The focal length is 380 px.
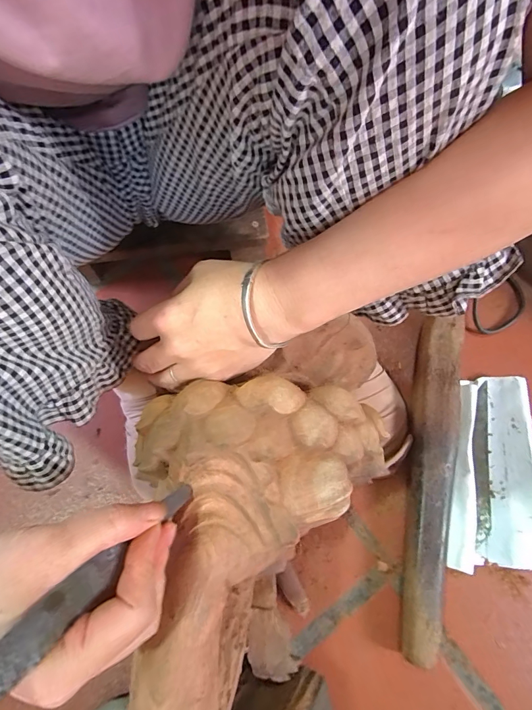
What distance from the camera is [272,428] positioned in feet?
0.808

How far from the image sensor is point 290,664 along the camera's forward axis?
29.9 cm

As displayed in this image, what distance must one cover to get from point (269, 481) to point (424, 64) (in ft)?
0.725

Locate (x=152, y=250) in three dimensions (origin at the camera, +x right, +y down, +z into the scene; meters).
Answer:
(-0.145, -0.133, 0.480)

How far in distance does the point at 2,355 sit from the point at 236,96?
19.4 cm

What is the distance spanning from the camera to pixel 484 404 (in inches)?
18.41

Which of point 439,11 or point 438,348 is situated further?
point 438,348

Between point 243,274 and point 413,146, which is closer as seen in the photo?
point 413,146

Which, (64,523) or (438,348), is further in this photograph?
(438,348)

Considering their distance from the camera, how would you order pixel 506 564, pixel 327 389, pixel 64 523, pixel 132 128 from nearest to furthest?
pixel 64 523 < pixel 327 389 < pixel 132 128 < pixel 506 564

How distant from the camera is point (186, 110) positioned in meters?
0.252

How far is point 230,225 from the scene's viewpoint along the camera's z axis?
0.477m

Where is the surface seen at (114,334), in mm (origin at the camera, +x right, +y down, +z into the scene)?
(-131, -18, 327)

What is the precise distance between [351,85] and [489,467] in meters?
0.438

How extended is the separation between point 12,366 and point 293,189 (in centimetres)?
19.2

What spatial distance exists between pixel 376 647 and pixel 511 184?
16.95 inches

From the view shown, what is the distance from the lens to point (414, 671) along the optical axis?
0.377 metres

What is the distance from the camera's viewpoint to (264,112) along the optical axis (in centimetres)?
19.1

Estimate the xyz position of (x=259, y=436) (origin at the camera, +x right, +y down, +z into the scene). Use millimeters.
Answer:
(-4, 53, 244)

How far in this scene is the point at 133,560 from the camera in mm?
196

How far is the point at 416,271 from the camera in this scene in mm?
209

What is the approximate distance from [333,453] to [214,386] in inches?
3.65

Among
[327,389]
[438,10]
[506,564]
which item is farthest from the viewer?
[506,564]
